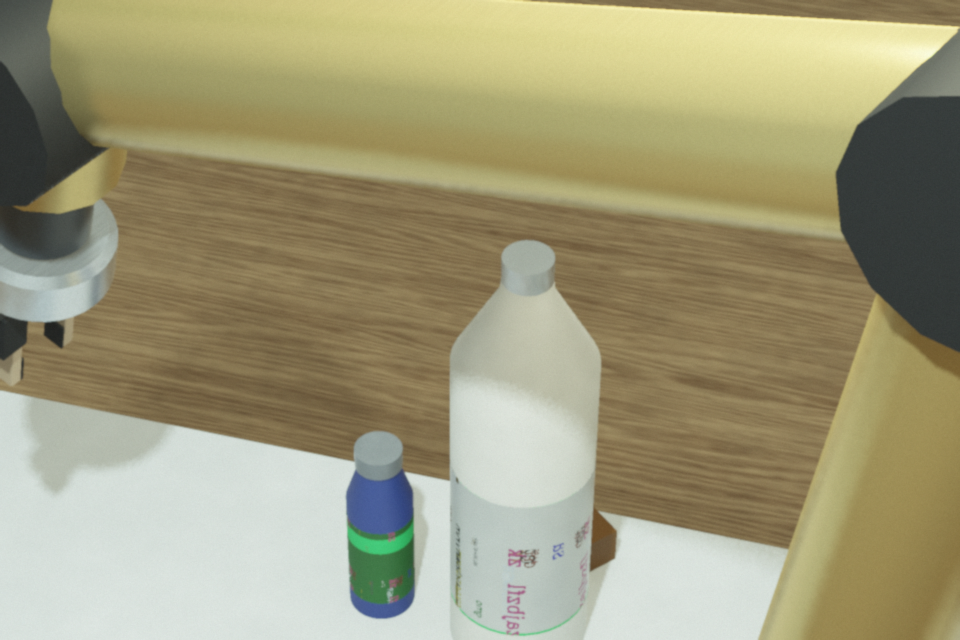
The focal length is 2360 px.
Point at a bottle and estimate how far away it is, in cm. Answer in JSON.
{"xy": [522, 459], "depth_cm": 136.3}
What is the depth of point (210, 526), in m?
1.588
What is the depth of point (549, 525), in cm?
140.4
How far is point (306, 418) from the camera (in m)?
2.862
